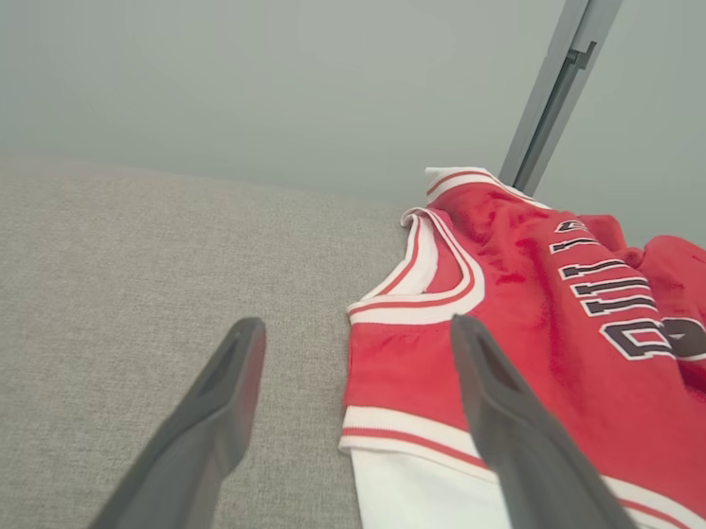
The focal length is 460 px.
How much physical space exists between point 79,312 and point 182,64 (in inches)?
18.24

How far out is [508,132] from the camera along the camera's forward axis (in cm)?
67.0

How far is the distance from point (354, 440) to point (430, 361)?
5.8 cm

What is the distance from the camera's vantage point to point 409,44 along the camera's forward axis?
59.6 cm

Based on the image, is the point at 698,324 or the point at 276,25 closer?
the point at 698,324

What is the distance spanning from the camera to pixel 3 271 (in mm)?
241

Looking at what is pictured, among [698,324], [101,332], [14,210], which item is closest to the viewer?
[101,332]

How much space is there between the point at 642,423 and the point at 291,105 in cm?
55.7

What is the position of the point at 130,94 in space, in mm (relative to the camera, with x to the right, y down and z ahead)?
(-280, -215, 606)

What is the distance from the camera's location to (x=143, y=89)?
605 millimetres

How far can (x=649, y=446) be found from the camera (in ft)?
0.60

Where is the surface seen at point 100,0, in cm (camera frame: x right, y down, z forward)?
(-28.7, -30.2, 54.9)

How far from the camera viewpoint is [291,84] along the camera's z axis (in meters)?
0.61

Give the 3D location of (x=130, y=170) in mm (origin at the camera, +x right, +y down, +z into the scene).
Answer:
(-178, -75, 382)

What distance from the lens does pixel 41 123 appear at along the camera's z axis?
0.62m

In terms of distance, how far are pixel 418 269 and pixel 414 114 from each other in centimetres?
40.9

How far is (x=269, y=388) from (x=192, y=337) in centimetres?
4.8

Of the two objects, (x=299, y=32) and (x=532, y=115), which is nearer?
(x=299, y=32)

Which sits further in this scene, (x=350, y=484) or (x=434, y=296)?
(x=434, y=296)

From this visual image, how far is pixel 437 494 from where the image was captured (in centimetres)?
16.6

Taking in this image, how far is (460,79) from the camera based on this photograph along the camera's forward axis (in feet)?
2.05

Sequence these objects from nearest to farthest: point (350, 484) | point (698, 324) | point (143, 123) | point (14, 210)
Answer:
point (350, 484)
point (698, 324)
point (14, 210)
point (143, 123)

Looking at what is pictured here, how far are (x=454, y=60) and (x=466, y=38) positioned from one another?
2.8 centimetres
